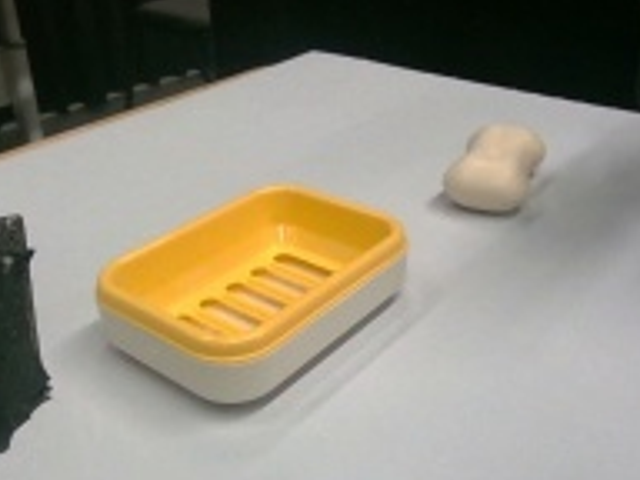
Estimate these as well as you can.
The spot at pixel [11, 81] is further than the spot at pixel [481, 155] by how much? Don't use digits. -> one hundred twenty-nine centimetres
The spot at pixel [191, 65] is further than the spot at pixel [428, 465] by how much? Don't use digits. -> two hundred thirty-six centimetres
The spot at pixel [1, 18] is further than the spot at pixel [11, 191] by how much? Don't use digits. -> one hundred thirteen centimetres
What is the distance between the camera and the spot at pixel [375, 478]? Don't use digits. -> twenty-six centimetres
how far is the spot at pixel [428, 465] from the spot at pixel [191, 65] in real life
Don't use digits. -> two hundred fifty-two centimetres
